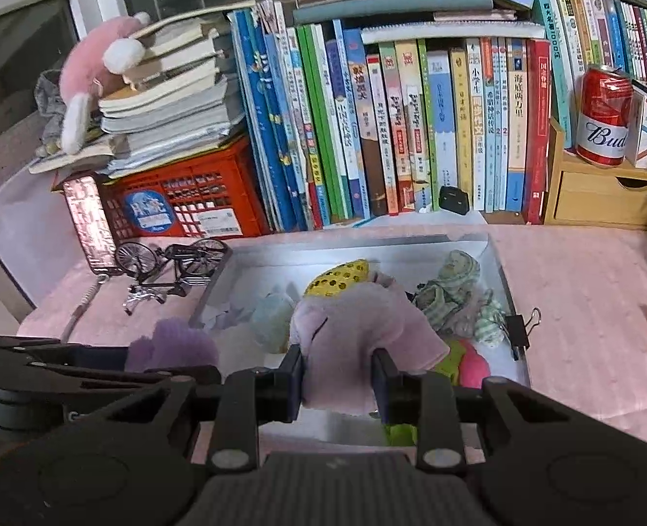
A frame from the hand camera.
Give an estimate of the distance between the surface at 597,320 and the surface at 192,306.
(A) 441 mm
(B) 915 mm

A

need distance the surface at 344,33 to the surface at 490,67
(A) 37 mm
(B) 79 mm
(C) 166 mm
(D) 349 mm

C

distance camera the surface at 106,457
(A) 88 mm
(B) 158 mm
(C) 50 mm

C

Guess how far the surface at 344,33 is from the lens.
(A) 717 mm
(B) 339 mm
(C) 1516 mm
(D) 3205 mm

B

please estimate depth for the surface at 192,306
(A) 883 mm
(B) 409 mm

B

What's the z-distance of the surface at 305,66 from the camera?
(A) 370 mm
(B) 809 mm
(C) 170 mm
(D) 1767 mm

A

